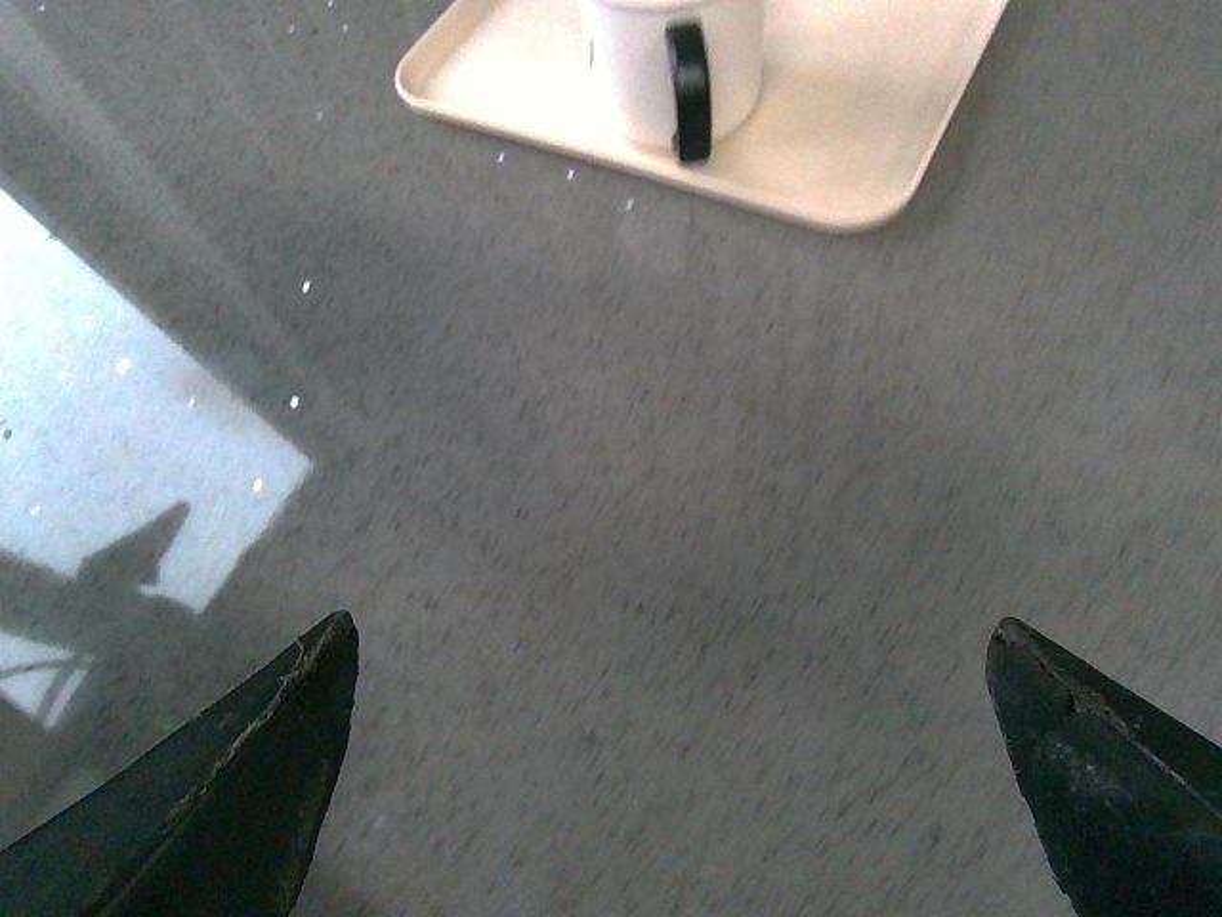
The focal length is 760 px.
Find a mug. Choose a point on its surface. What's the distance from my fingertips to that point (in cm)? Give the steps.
Where the fingertips would meet: at (671, 638), depth ≈ 10.0 cm
Mug: at (676, 65), depth ≈ 32.5 cm
Forward = object depth − fingertip depth = 32.5 − 10.0 = 22.5 cm
Right of the fingertips ≈ 2.0 cm
Down from the fingertips ≈ -19.5 cm
Distance = √(forward² + right² + down²) = √(22.5² + 2.0² + (-19.5)²) = 29.8 cm
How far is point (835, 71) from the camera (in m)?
0.41
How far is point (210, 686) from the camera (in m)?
0.30
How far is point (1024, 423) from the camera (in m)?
0.30
